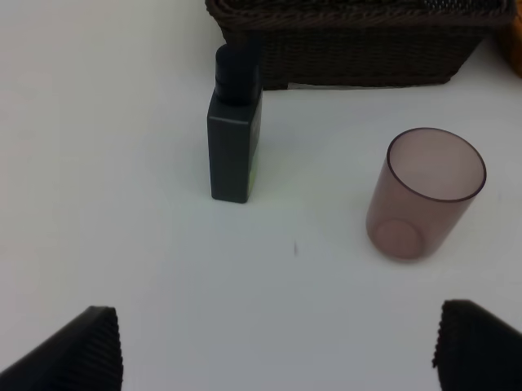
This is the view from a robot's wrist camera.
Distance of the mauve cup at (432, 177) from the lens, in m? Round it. 0.40
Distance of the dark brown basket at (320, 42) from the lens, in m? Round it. 0.49
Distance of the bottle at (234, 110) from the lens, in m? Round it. 0.37
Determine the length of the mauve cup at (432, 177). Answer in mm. 108
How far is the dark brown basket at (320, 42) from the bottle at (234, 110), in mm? 165
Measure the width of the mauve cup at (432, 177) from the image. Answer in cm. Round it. 7
